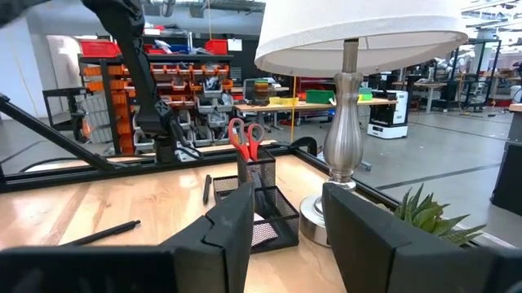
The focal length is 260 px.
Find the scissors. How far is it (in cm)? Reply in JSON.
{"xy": [241, 138], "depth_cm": 52.7}
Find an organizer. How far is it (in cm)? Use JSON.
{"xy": [276, 227], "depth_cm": 37.8}
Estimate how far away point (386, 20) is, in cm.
23.5
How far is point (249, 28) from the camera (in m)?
5.27
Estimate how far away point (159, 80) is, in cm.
219.5
